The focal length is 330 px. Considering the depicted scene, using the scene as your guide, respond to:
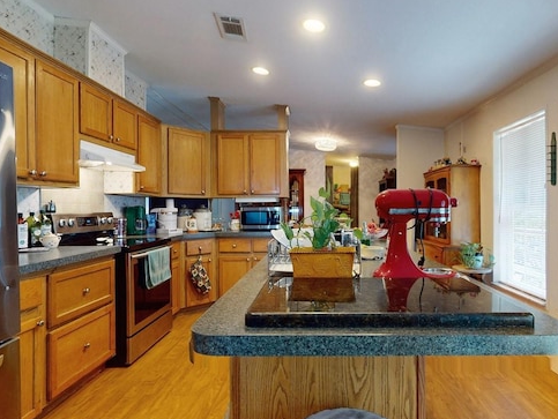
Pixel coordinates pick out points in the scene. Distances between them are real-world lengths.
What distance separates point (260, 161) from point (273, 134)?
1.20ft

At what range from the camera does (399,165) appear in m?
4.61

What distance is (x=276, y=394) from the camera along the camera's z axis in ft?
2.97

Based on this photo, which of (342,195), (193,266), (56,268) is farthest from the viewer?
(342,195)

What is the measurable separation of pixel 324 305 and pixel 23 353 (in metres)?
1.70

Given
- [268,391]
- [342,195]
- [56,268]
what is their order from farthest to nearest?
[342,195] > [56,268] > [268,391]

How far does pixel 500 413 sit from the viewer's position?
1833mm

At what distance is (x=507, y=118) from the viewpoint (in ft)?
9.77

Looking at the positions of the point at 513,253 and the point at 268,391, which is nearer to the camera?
the point at 268,391

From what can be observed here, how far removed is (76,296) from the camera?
6.68ft

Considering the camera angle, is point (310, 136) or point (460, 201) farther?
point (310, 136)

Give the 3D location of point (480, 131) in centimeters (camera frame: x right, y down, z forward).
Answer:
(219, -85, 351)

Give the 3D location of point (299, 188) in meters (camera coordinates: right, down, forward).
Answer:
(0.46, -0.44, 7.05)

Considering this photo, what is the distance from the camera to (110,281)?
238 centimetres

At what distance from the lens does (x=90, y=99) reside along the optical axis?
2547 millimetres

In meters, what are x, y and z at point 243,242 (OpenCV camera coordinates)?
(-0.41, 0.39, 3.91)

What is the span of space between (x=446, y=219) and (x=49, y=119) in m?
2.35

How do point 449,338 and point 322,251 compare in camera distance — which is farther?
point 322,251

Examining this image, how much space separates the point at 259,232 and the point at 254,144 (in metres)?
1.10

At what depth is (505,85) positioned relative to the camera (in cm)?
292

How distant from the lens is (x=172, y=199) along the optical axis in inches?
163

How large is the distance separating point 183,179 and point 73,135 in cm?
157

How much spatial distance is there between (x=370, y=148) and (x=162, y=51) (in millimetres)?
4531
